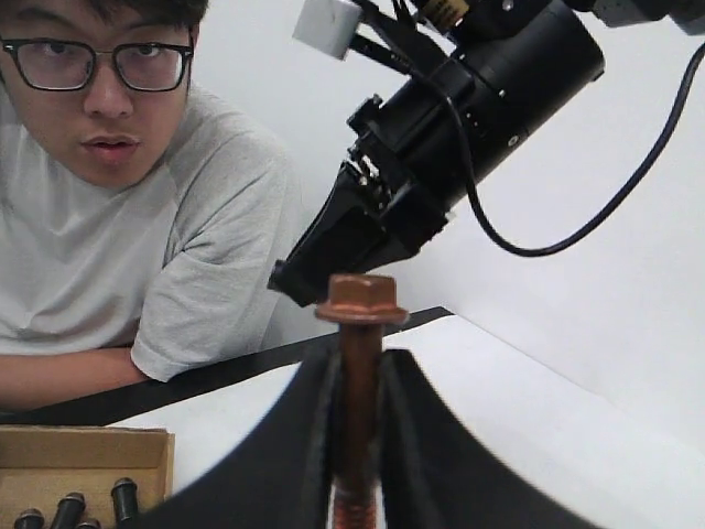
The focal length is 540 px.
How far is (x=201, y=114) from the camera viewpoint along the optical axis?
23.20 inches

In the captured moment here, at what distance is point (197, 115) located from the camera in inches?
23.10

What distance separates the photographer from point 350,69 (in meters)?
0.95

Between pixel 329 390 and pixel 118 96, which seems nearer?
pixel 329 390

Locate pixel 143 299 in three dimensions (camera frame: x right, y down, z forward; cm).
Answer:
(-24.2, 6.7, 63.1)

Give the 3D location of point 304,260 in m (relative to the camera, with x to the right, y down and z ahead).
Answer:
(-0.025, 0.010, 0.277)

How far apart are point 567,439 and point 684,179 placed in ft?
1.14

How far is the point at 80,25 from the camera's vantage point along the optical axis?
1.269 ft

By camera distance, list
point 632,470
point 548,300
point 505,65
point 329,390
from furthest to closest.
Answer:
point 548,300 → point 632,470 → point 505,65 → point 329,390

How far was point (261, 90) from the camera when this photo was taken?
1.15 metres

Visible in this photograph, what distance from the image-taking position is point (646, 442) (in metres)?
0.72

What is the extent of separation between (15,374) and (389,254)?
1.720 feet

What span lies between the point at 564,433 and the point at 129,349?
21.85 inches

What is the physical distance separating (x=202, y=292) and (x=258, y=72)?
2.204 ft

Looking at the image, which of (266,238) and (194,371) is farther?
(194,371)

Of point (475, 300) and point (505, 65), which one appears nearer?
point (505, 65)

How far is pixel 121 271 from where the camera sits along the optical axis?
1.972 feet

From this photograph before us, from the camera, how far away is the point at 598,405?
2.586 ft

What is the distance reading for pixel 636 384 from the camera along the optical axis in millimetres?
750

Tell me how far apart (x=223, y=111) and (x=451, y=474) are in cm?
58.3

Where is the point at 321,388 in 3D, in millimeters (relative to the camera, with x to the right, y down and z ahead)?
(-6, 26, 95)

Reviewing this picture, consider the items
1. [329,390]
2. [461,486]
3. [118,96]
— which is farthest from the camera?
[118,96]

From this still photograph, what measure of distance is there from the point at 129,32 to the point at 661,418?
772 millimetres
